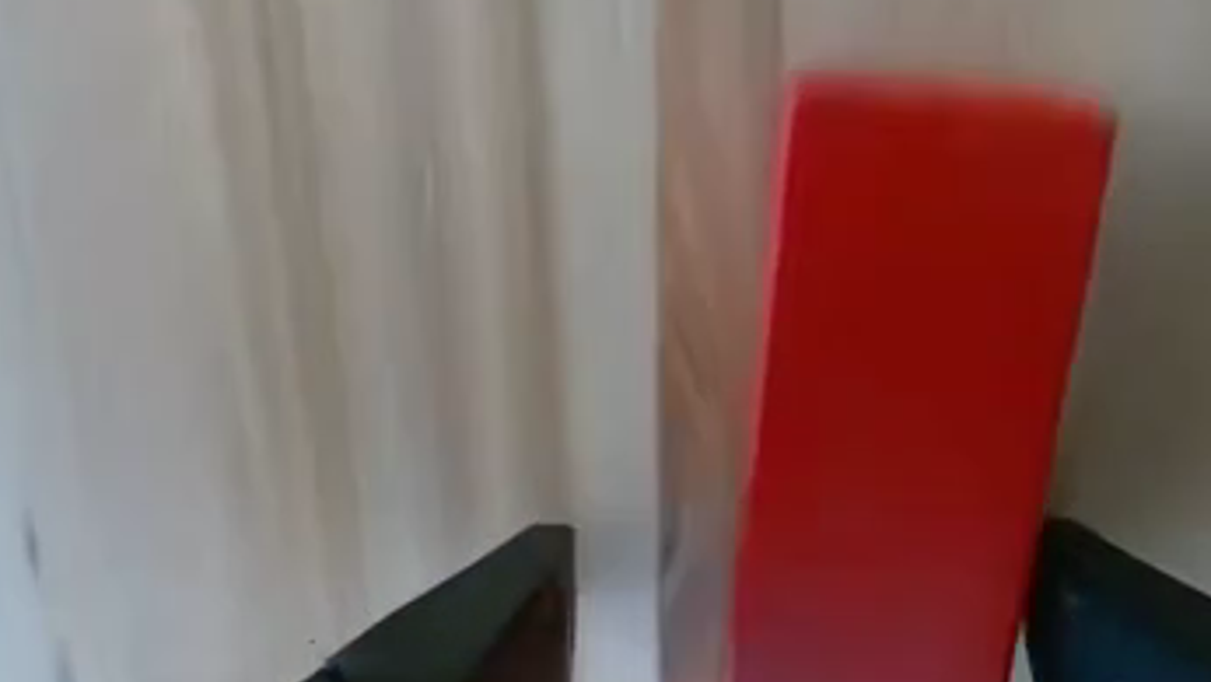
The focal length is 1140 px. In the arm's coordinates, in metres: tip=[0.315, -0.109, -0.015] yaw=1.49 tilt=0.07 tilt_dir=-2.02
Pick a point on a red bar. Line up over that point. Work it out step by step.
Red bar: pixel (901, 480)
Going straight down, the gripper lands at: (819, 585)
Offset right in the image ≈ 0.006 m
Offset up in the image ≈ 0.018 m
Image right, in the arm's axes = (cos(yaw), sin(yaw)) = (cos(1.49), sin(1.49)) = (0.081, 0.997)
Image up, in the arm's axes = (-sin(yaw), cos(yaw)) = (-0.997, 0.081)
Move = offset right · image right + offset up · image up = 0.006 · (0.081, 0.997) + 0.018 · (-0.997, 0.081) = (-0.017, 0.007) m
Goal = tip + move = (0.315, -0.109) + (-0.017, 0.007) = (0.298, -0.102) m
Distance to move = √((-0.017)² + 0.007²) = 0.018 m
Lined up to begin with (within 0.02 m)? 0.018 < 0.02, so yes
